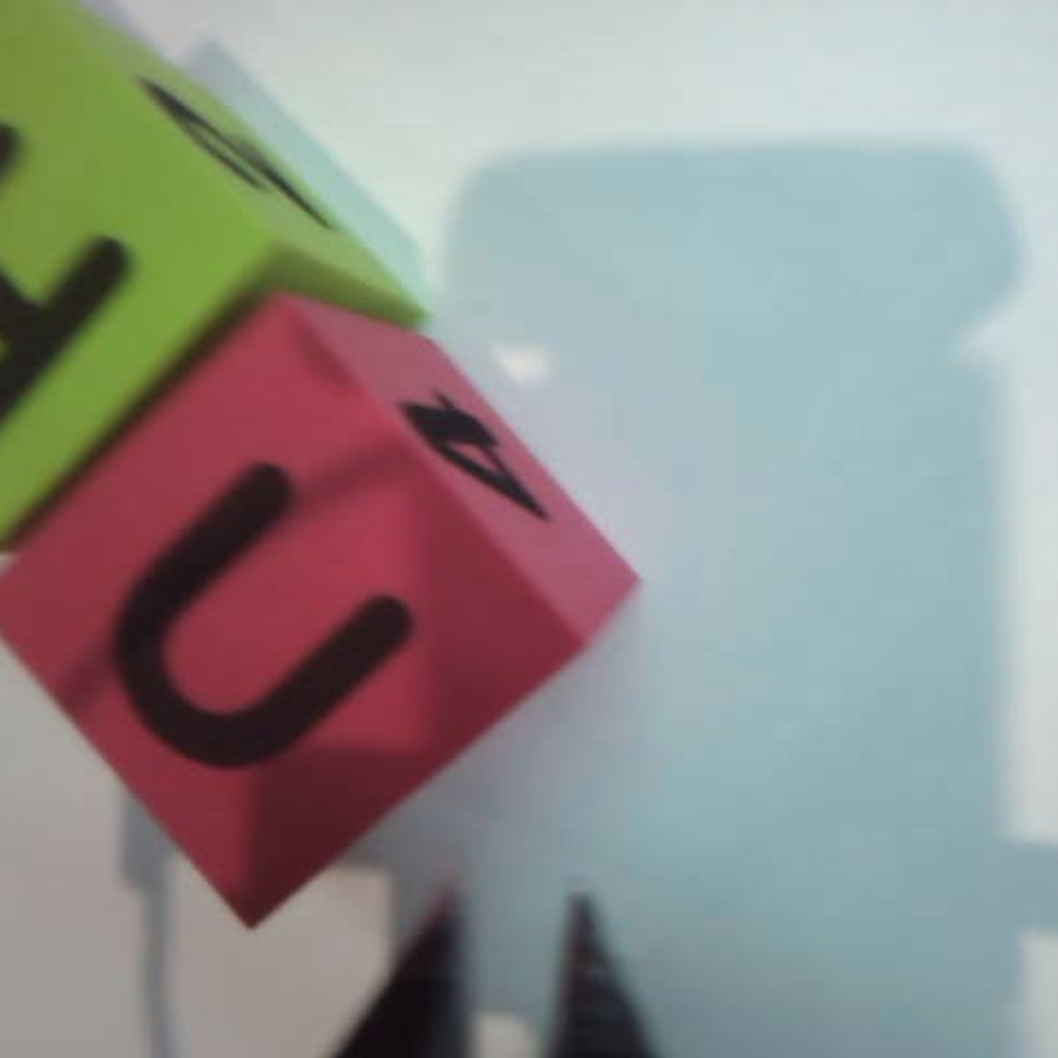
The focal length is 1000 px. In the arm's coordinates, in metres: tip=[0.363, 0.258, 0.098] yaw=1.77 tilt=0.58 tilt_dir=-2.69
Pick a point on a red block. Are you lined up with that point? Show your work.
Red block: pixel (318, 571)
Where the gripper would land: (618, 771)
Gap right in the picture: about -0.023 m
Gap up in the picture: about 0.031 m
Picture right, in the arm's axes = (cos(yaw), sin(yaw)) = (cos(1.77), sin(1.77)) = (-0.198, 0.980)
Picture up, in the arm's axes = (-sin(yaw), cos(yaw)) = (-0.980, -0.198)
Move = gap right * picture right + gap up * picture up = -0.023 * (-0.198, 0.980) + 0.031 * (-0.980, -0.198) = (-0.026, -0.029) m
Goal = tip + move = (0.363, 0.258) + (-0.026, -0.029) = (0.337, 0.229) m
Distance to move = sqrt((-0.026)^2 + (-0.029)^2) = 0.039 m
Lined up (within 0.02 m)? 0.039 >= 0.02, so no
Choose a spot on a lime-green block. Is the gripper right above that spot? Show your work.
Lime-green block: pixel (93, 214)
Where the gripper would land: (618, 771)
Gap right in the picture: about -0.051 m
Gap up in the picture: about 0.070 m
Picture right, in the arm's axes = (cos(yaw), sin(yaw)) = (cos(1.77), sin(1.77)) = (-0.198, 0.980)
Picture up, in the arm's axes = (-sin(yaw), cos(yaw)) = (-0.980, -0.198)
Move = gap right * picture right + gap up * picture up = -0.051 * (-0.198, 0.980) + 0.070 * (-0.980, -0.198) = (-0.059, -0.064) m
Goal = tip + move = (0.363, 0.258) + (-0.059, -0.064) = (0.304, 0.194) m
Distance to move = sqrt((-0.059)^2 + (-0.064)^2) = 0.087 m
Lined up (within 0.02 m)? 0.087 >= 0.02, so no
